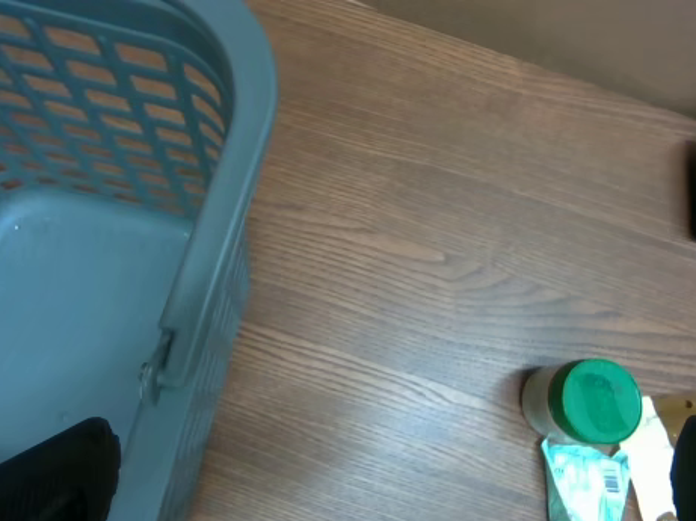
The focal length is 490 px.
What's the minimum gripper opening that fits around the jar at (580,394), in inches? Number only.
2.4
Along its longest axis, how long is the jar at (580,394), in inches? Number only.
3.8
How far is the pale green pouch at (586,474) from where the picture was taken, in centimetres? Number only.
42.0
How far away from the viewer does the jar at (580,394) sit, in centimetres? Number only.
37.6
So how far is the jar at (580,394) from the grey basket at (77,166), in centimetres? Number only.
42.8
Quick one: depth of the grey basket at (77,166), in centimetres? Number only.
38.0
